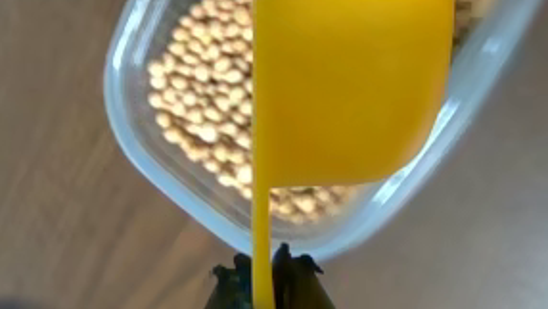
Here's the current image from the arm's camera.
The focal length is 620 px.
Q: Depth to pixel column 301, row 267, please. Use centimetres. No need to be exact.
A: About 9 centimetres.
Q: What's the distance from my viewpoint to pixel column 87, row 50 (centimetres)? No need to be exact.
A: Approximately 32 centimetres.
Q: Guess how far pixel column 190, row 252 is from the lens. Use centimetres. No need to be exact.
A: Its depth is about 32 centimetres.
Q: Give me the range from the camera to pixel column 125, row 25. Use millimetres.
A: That's 224 millimetres.
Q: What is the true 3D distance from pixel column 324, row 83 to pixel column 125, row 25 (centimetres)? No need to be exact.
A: About 16 centimetres apart.
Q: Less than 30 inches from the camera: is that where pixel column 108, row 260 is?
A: Yes.
